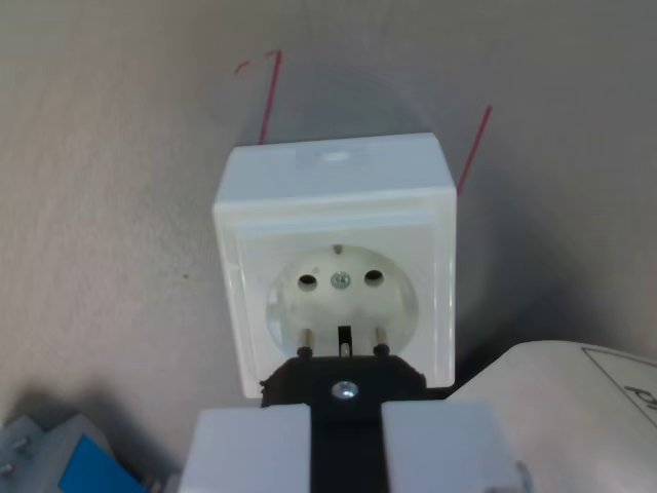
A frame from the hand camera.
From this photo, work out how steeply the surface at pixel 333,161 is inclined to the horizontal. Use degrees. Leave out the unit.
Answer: 88
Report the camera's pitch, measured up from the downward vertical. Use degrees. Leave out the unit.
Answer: 26
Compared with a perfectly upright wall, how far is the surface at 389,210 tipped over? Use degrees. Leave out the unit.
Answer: 67
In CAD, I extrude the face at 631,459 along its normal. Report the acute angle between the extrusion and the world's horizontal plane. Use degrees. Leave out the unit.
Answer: 70
